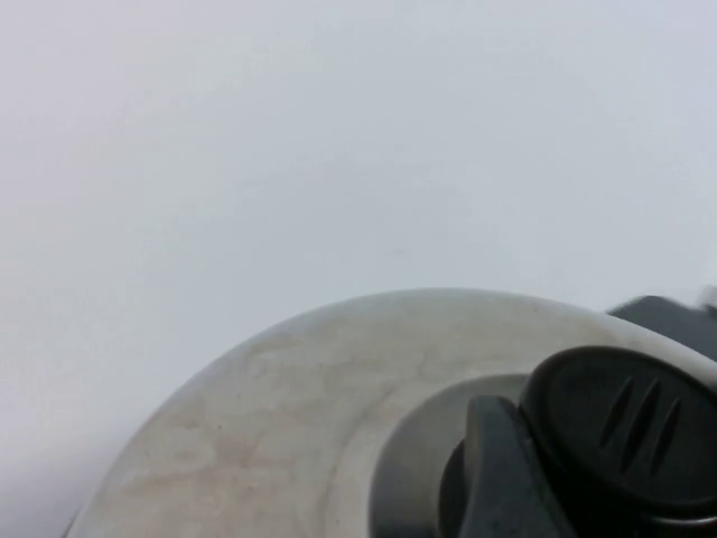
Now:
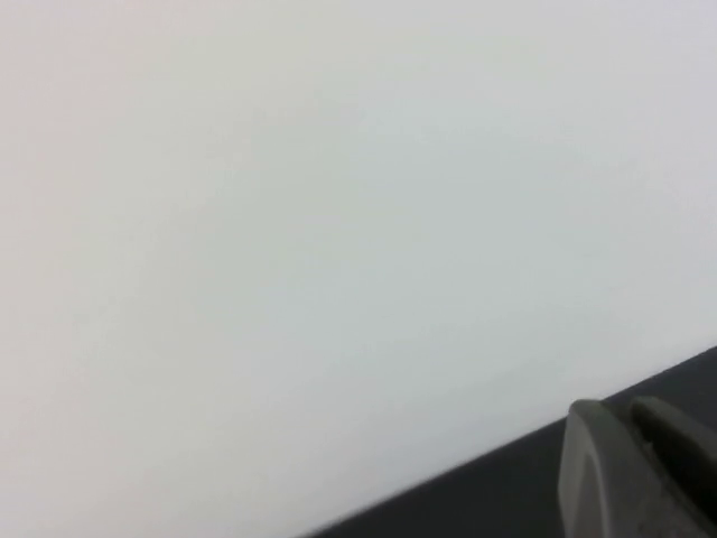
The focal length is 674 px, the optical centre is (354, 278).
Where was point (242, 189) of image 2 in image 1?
out of view
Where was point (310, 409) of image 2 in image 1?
[40, 400]
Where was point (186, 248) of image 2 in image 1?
out of view
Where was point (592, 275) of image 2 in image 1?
[383, 272]
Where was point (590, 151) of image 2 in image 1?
[399, 134]
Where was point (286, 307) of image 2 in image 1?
[25, 246]
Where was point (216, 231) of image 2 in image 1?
out of view
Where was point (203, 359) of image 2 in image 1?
out of view
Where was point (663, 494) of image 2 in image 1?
on the gripper
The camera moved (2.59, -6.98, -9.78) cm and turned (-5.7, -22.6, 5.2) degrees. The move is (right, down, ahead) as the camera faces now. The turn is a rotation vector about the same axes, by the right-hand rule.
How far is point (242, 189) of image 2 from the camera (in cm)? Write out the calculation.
Same point in image 1: out of view, so can't triangulate
Depth ≈ 45.6 cm
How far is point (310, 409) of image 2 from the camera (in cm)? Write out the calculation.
Same point in image 1: (40, 400)
Lens distortion: small
Without the rotation = (40, 400) rotated by (5.7, 22.6, -5.2) degrees = (336, 337)
Shift in y = 337 − 409 = -72 px
Pixels from centre = 337 − 278 = 59 px
Depth = (focal length × move down − pixels from centre × move ahead) ÷ shift = (674 × (-6.98) − 59 × (-9.78)) ÷ (-72) = (-4704.52 − (-577.02)) ÷ (-72) = -4127.5 ÷ (-72) = 57.3 cm
